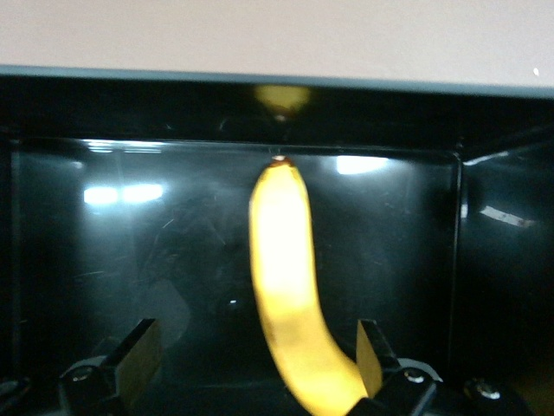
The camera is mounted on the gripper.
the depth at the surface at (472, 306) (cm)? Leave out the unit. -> 21.4
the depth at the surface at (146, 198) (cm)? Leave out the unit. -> 22.4
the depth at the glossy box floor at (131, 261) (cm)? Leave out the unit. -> 22.5
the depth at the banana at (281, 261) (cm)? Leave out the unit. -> 18.8
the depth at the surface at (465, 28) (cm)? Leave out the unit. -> 22.5
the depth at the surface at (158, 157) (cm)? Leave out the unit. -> 22.3
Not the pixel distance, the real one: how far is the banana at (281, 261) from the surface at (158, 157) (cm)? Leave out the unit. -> 10.9
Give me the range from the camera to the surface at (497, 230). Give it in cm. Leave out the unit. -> 19.7
